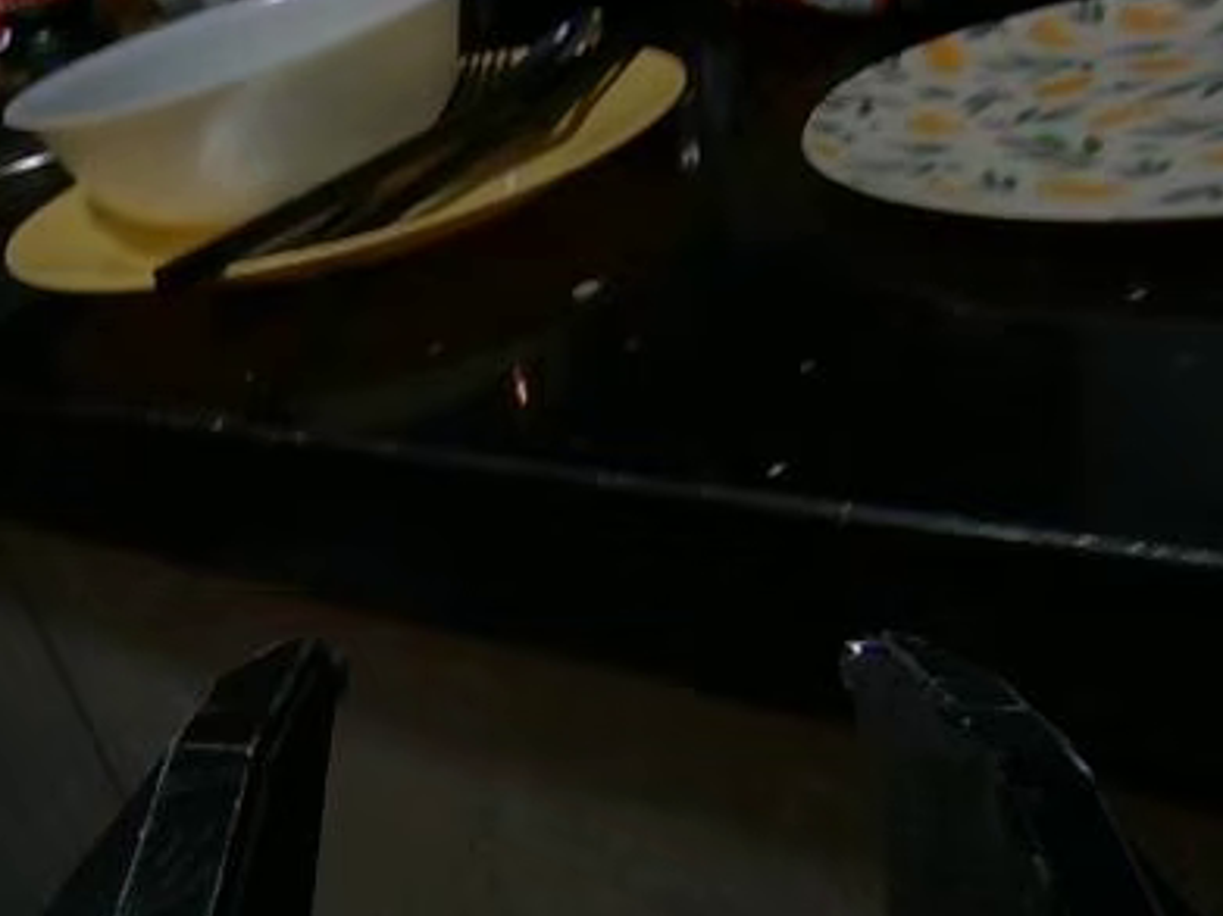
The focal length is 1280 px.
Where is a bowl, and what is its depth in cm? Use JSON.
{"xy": [226, 110], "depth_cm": 34.9}
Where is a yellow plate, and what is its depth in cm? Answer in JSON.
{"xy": [73, 245], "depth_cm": 39.4}
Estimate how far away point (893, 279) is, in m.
0.261
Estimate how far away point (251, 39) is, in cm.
45.3
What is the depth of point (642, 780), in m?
0.298
